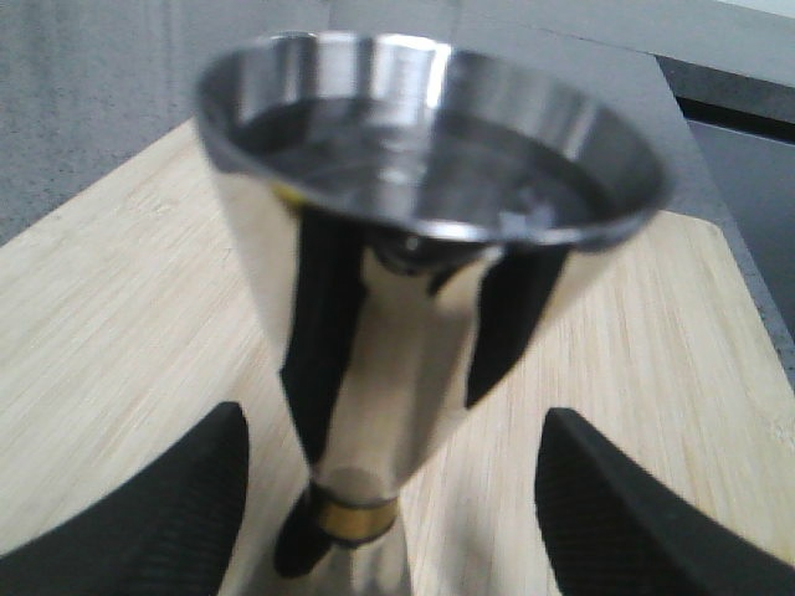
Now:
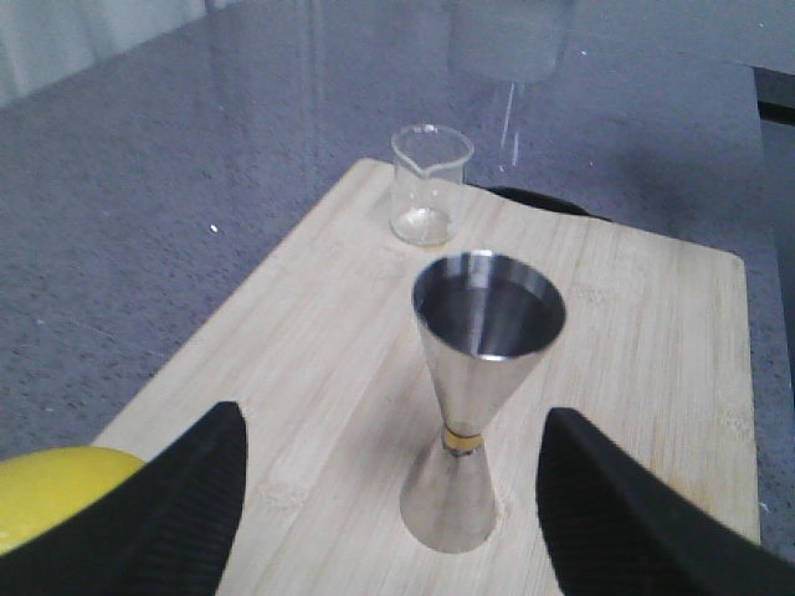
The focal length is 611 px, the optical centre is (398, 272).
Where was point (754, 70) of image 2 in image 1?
[656, 57]
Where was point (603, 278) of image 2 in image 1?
hidden
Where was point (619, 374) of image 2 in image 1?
[613, 375]
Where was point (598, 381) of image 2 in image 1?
[586, 388]
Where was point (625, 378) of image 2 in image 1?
[623, 380]
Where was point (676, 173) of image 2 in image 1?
hidden
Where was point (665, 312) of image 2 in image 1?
[649, 288]
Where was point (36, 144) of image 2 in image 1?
out of view
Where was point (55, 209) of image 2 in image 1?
out of view
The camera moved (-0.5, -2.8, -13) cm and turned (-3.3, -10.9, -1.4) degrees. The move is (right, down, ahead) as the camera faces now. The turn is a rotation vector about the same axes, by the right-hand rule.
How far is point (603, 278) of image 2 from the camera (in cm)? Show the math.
In image 1: hidden, so can't triangulate
Estimated depth ~ 38.5 cm
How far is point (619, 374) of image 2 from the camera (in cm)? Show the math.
In image 1: (613, 375)
Lens distortion: small
Corrected for the turn = (613, 375) rotated by (3.3, 10.9, 1.4) degrees = (750, 354)
Shift in x = 750 - 619 = 131 px
Pixels from centre = 750 - 398 = 352 px
Depth = (focal length * move right - pixels from centre * move ahead) / shift = (611 * (-0.5) - 352 * (-13)) / 131 = (-305.5 - (-4576)) / 131 = 4270.5 / 131 = 32.6 cm
